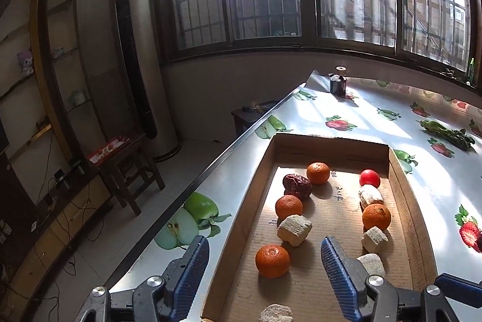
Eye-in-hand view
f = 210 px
Of the red tomato and the cardboard box, nearest the camera position is the cardboard box.
To grasp the orange at (273, 261), the gripper must open about 33 mm.
From the orange at (273, 261) to the cardboard box at (239, 293) it is 49 mm.
